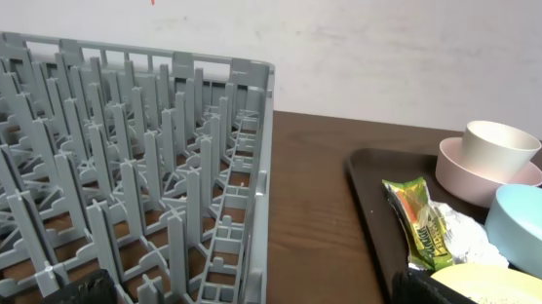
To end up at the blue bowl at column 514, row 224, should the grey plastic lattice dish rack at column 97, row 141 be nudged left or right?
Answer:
right
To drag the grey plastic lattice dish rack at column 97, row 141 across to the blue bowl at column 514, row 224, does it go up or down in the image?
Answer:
down
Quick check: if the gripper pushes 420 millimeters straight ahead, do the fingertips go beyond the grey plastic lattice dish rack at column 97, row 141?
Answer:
yes
